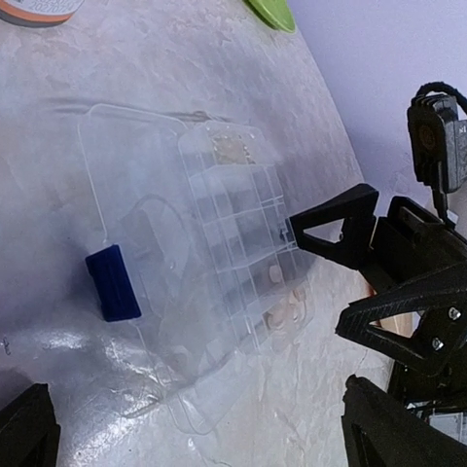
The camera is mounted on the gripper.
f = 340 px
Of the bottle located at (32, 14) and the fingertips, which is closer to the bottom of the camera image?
the fingertips
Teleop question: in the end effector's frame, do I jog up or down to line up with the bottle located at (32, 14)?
up
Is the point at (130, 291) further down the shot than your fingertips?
nope
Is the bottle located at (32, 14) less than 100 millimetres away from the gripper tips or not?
nope
